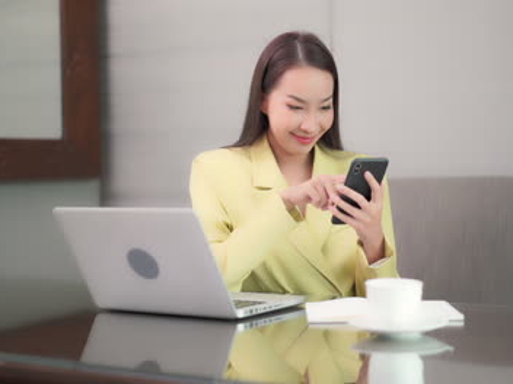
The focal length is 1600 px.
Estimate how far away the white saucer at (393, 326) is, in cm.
234.6
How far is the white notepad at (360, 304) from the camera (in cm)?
253.8
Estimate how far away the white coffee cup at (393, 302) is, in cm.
234.4
